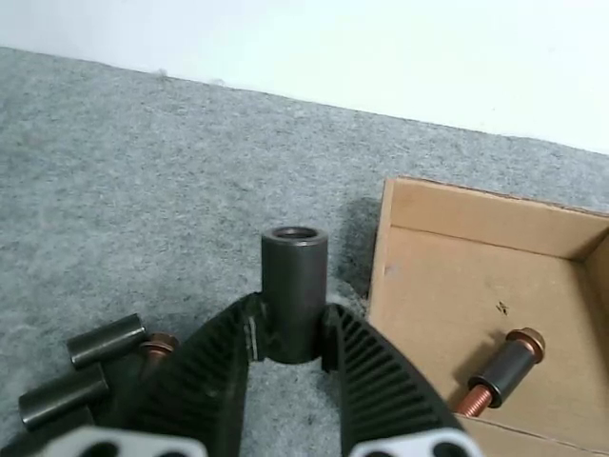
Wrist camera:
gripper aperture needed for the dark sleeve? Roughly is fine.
About 0.02 metres

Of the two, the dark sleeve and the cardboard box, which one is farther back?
The cardboard box

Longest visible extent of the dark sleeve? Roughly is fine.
About 0.04 metres

